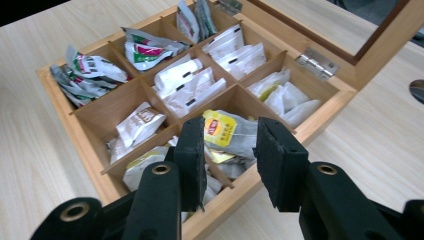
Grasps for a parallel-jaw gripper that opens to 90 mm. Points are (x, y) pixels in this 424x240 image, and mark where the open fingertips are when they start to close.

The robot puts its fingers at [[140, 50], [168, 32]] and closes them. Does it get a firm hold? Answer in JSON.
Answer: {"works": true}

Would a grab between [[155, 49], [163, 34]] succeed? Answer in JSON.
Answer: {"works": true}

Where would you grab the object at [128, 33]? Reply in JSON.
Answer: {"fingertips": [[152, 49], [161, 33]]}

